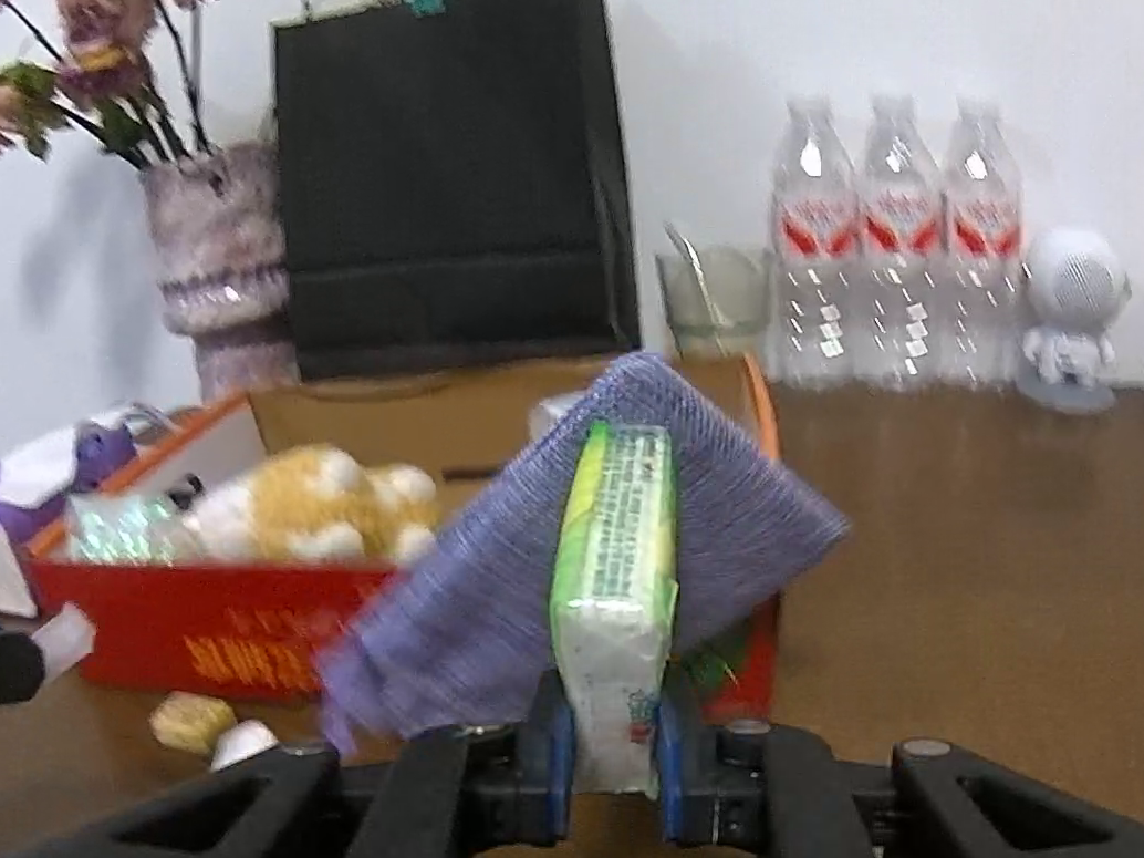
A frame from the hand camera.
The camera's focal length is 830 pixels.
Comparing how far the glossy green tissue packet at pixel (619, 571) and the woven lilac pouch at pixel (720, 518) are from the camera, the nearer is the glossy green tissue packet.
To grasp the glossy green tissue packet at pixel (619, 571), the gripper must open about 0.7 in.
